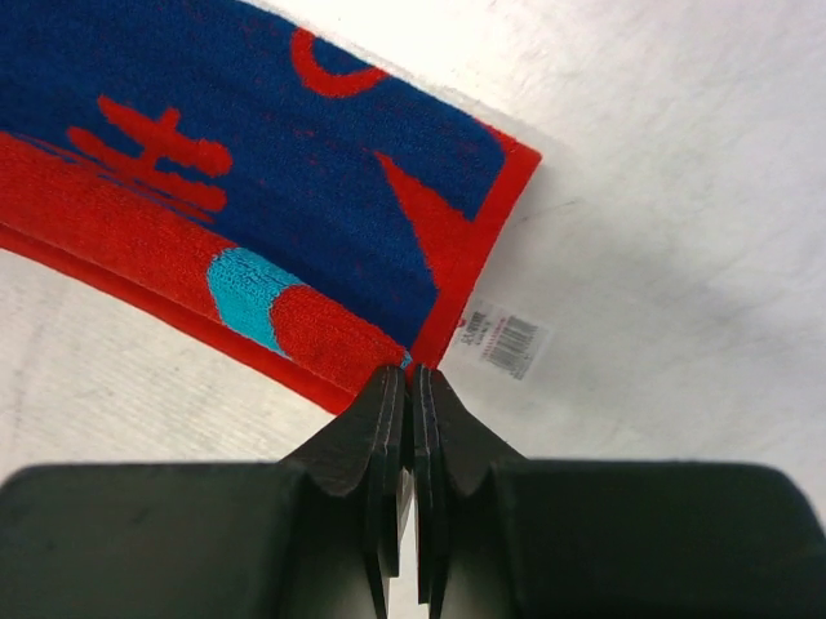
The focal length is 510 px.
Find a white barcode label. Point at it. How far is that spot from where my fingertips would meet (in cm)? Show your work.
Where the fingertips would meet: pixel (400, 371), depth ≈ 14.9 cm
White barcode label: pixel (497, 338), depth ≈ 21.5 cm
Ahead = object depth − fingertip depth = 21.5 − 14.9 = 6.6 cm
Right of the fingertips ≈ 4.0 cm
Down from the fingertips ≈ -0.6 cm
Straight-line distance = √(ahead² + right² + down²) = √(6.6² + 4.0² + (-0.6)²) = 7.7 cm
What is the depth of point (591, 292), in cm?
20.5
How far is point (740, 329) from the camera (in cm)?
20.2
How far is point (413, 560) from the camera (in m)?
0.25
